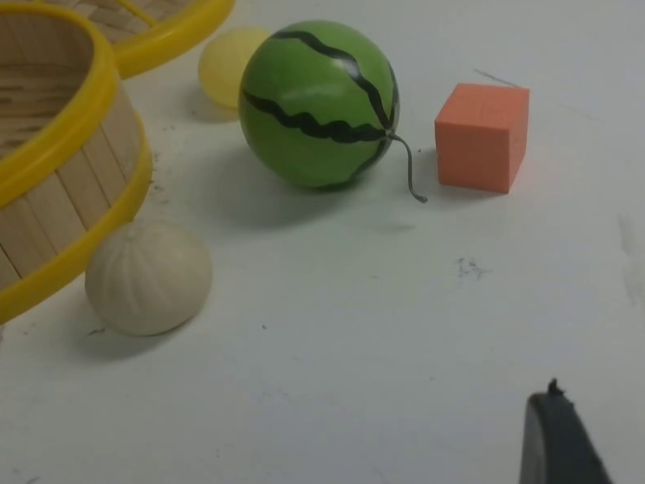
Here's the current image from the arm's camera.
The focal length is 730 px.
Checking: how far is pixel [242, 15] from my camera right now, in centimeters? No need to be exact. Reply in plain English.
The distance between the camera and pixel [242, 15] comes out to 56cm.
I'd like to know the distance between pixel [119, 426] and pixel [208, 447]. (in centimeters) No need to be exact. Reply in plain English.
The vector from pixel [119, 426] to pixel [208, 447] has a length of 4cm.
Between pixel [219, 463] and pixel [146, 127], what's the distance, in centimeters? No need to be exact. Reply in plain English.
Measured point to point, pixel [219, 463] and pixel [146, 127] are 25cm apart.
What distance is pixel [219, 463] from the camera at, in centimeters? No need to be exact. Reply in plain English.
The distance between the lens and pixel [219, 463] is 28cm.
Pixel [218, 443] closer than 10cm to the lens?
no
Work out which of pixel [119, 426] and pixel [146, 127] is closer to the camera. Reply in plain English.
Between pixel [119, 426] and pixel [146, 127], the one more in the foreground is pixel [119, 426].
